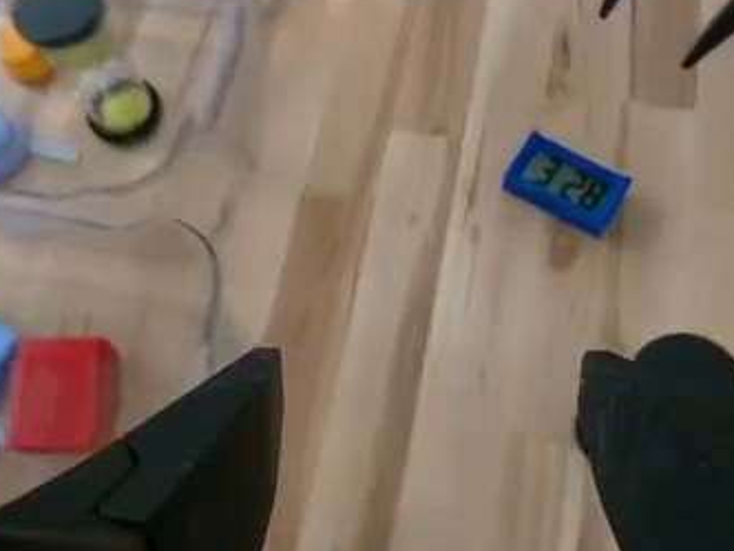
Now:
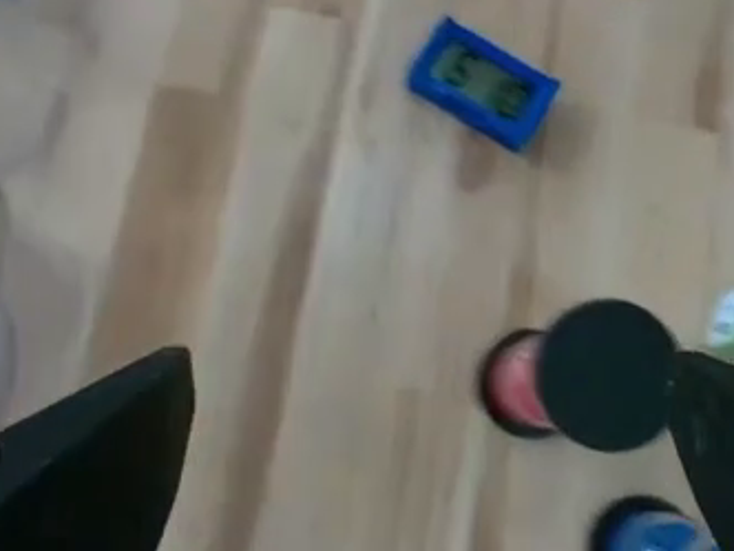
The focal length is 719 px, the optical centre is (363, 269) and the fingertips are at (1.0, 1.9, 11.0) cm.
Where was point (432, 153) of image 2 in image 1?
[526, 240]
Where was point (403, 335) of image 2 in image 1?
[509, 386]
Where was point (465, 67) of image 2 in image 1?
[550, 170]
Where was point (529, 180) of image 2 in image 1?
[609, 260]
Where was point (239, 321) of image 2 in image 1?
[372, 376]
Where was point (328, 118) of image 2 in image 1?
[440, 214]
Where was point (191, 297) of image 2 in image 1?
[332, 354]
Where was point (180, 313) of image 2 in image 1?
[324, 366]
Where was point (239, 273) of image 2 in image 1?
[371, 336]
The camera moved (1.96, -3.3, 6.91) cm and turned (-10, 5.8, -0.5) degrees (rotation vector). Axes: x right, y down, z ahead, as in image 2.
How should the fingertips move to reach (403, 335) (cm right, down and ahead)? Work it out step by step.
Same point in image 1: (509, 386)
Lens distortion: small
Corrected for the turn = (509, 386) rotated by (10, -5.8, 0.5) degrees = (432, 260)
Shift in y = 260 - 335 = -75 px
Pixels from centre = 260 - 269 = -9 px
Depth = (focal length * move down - pixels from centre * move ahead) / shift = (719 * (-3.3) - (-9) * 6.91) / (-75) = (-2372.7 - (-62.19)) / (-75) = -2310.51 / (-75) = 30.8 cm
Right of the camera = (x - centre x) * depth / focal length = (403 - 363) * 30.8 / 719 = 1.7 cm
Down from the camera = (y - centre y) * depth / focal length = (335 - 269) * 30.8 / 719 = 2.8 cm
From the fingertips = (right, down, depth) - fingertips = (1.7, 2.8, 30.8) - (1.0, 1.9, 11.0) = (0.7, 0.9, 19.8) cm
Between the fingers? no
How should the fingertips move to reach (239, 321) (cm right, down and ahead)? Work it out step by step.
Same point in image 1: (372, 376)
Lens distortion: small
Corrected for the turn = (372, 376) rotated by (10, -5.8, 0.5) degrees = (299, 250)
Shift in y = 250 - 321 = -71 px
Pixels from centre = 250 - 269 = -19 px
Depth = (focal length * move down - pixels from centre * move ahead) / shift = (719 * (-3.3) - (-19) * 6.91) / (-71) = (-2372.7 - (-131.29)) / (-71) = -2241.41 / (-71) = 31.6 cm
Right of the camera = (x - centre x) * depth / focal length = (239 - 363) * 31.6 / 719 = -5.4 cm
Down from the camera = (y - centre y) * depth / focal length = (321 - 269) * 31.6 / 719 = 2.3 cm
From the fingertips = (right, down, depth) - fingertips = (-5.4, 2.3, 31.6) - (1.0, 1.9, 11.0) = (-6.4, 0.4, 20.6) cm
Between the fingers? no
